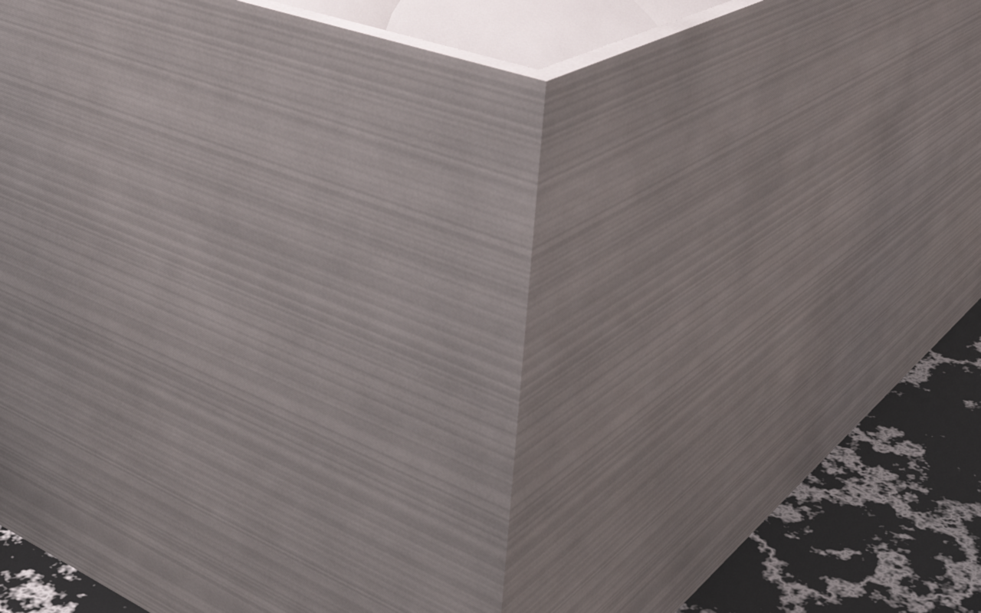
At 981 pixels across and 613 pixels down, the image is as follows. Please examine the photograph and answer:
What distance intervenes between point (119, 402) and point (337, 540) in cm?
9.3

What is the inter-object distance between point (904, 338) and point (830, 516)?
128mm

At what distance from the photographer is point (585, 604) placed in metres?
0.43

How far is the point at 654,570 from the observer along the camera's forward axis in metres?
0.47

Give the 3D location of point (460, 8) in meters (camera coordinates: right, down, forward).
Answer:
(-0.013, -0.127, 0.598)

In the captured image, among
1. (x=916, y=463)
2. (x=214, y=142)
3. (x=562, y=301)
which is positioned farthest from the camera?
(x=916, y=463)

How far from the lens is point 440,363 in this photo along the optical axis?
0.36 meters

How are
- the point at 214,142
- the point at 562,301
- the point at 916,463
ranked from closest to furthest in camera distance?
the point at 562,301
the point at 214,142
the point at 916,463

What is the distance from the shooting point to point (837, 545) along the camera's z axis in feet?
1.78

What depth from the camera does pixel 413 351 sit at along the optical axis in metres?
0.37

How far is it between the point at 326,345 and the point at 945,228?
37.4 cm

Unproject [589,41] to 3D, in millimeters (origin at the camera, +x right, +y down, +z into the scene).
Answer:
(43, -116, 611)

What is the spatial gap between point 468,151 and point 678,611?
232 mm

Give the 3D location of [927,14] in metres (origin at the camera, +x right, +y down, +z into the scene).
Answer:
(0.166, -0.111, 0.531)

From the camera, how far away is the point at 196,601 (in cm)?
46.1

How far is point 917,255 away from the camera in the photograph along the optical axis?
2.050ft

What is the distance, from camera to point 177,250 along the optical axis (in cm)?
40.8

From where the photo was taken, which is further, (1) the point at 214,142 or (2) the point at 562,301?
(1) the point at 214,142

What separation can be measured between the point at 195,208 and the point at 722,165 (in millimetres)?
153

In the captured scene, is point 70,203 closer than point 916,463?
Yes

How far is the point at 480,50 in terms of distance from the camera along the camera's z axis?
592mm

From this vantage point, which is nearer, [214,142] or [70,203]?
[214,142]

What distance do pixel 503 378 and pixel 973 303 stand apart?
1.562 ft
